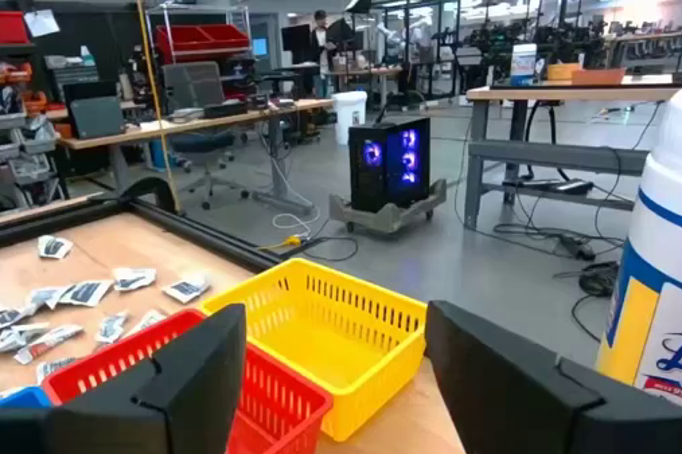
How far does the hand need to go straight ahead to be even with the white printed packet near (65, 331)? Answer in centimeters. Just the number.
26.5
Would lining up on the yellow bin near (334, 324) mean heading right?
Yes.
Where do I need to move, side to side and up and down, to be pointing at the white printed packet near (65, 331)? Answer in centimeters.
left by 23.0, down by 16.9
